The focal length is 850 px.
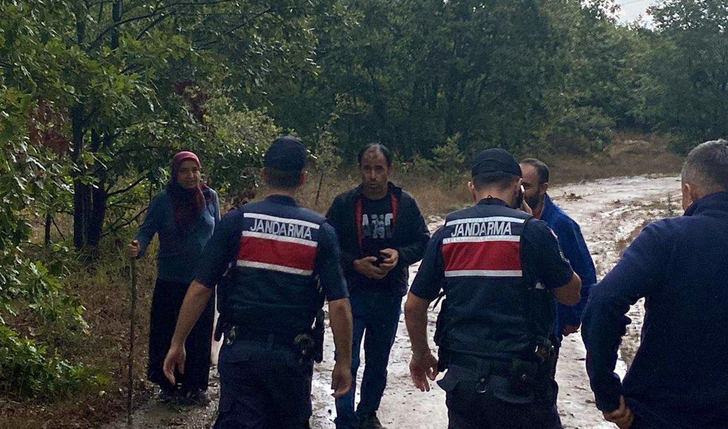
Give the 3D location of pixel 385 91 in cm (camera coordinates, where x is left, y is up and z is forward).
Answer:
(-73, 417, 2880)

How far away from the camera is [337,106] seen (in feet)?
90.6

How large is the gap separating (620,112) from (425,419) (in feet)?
150

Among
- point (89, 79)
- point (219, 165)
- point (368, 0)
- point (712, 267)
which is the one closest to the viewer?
point (712, 267)

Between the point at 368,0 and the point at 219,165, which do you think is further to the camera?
the point at 368,0

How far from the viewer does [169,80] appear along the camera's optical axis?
8.88m

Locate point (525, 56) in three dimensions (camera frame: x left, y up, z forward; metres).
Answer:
(-5.26, 5.15, 27.58)

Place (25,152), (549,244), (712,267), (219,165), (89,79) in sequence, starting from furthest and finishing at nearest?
(219,165), (89,79), (25,152), (549,244), (712,267)

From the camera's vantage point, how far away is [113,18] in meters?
9.52

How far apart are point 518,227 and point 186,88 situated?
643 centimetres

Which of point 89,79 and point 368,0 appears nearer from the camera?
point 89,79

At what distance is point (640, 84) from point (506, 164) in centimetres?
4381

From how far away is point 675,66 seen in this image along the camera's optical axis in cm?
3816

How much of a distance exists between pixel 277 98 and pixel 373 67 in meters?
3.50

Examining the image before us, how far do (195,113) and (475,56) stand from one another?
20.0m

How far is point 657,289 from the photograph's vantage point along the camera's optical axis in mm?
2957

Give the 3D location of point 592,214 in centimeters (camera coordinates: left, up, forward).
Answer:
(-562, -1, 2080)

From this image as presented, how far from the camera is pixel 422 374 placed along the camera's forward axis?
3.93 metres

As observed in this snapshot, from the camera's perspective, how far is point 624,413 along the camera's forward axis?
119 inches

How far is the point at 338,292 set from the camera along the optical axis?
3.79m

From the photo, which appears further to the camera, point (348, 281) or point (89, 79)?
point (89, 79)

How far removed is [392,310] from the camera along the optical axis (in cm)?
536

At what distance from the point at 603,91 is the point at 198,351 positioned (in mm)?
42560
